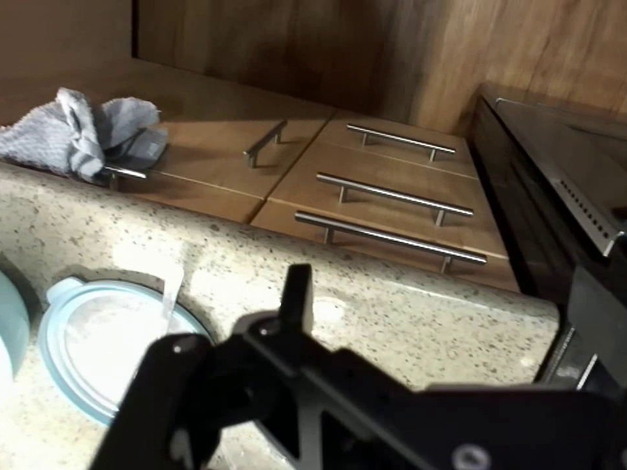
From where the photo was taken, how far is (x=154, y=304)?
46.6 cm

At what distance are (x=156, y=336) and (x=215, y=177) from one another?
212 mm

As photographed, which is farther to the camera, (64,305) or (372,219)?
(372,219)

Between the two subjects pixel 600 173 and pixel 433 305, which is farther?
pixel 600 173

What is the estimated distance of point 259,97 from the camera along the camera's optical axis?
1.049m

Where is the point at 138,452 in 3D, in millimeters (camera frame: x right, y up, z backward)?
(-28, -36, -81)

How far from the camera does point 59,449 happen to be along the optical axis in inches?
23.53

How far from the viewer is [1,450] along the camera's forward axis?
61.9cm

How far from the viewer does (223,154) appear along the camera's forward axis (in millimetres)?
690

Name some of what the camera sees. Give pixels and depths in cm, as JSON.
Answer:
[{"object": "speckled stone counter", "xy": [405, 326], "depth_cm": 43.2}]

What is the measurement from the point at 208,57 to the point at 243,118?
0.423 metres

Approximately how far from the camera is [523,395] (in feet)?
0.301

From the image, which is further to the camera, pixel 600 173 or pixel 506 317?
pixel 600 173

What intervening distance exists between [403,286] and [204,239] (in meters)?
0.182

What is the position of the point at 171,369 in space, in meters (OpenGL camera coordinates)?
(-0.029, -0.028, -0.102)

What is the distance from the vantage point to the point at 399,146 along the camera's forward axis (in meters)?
0.919

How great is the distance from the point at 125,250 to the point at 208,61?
0.883m

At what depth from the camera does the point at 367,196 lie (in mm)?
647
